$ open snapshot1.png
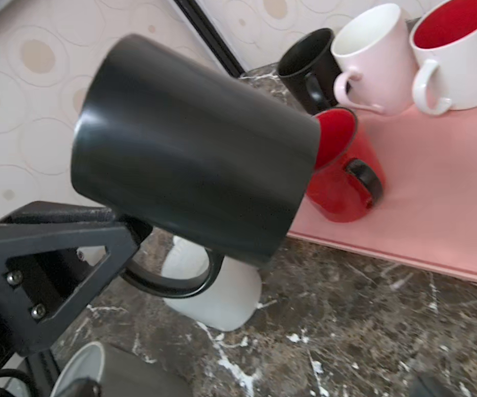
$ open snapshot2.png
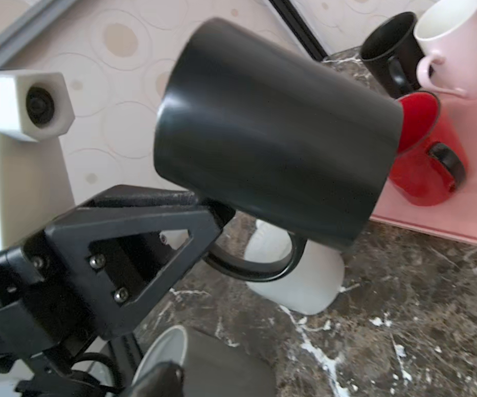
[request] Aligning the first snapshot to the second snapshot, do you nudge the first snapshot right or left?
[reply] right
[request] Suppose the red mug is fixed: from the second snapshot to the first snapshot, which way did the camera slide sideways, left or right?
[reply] right
